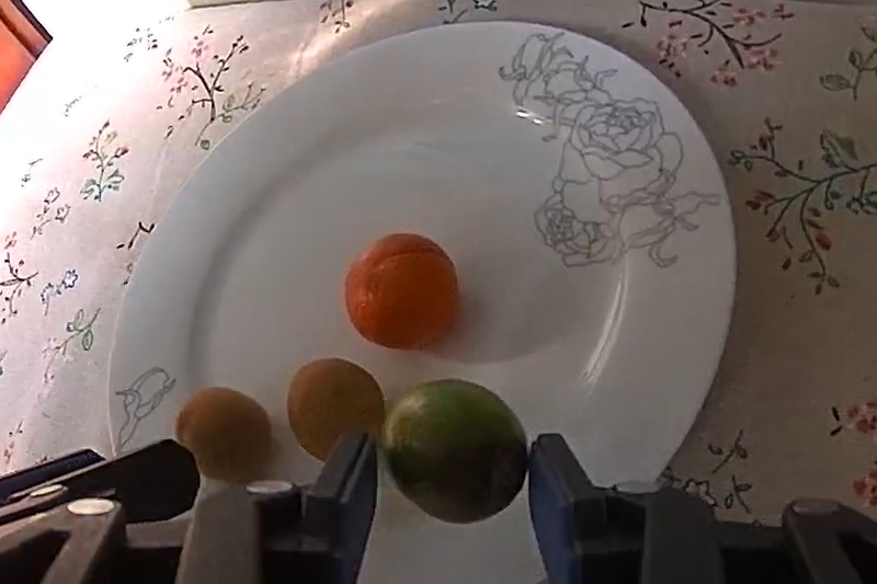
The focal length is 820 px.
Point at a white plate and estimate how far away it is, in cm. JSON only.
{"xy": [569, 189], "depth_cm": 24.1}
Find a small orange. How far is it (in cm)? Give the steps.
Pixel: (399, 292)
Opposite edges: (401, 233), (401, 348)
Apparent size = 348 - 233 = 115 px
True size ≈ 3.1 cm
Depth = focal length · true size / apparent size = 820 · 3.1 / 115 = 22.1 cm
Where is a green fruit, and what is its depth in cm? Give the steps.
Pixel: (454, 441)
Opposite edges: (402, 396), (509, 503)
Apparent size = √((509 - 402)² + (503 - 396)²) = 151 px
True size ≈ 2.7 cm
Depth = focal length · true size / apparent size = 820 · 2.7 / 151 = 14.7 cm
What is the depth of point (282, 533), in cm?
9.7
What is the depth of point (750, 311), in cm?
20.4
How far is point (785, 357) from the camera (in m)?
0.194
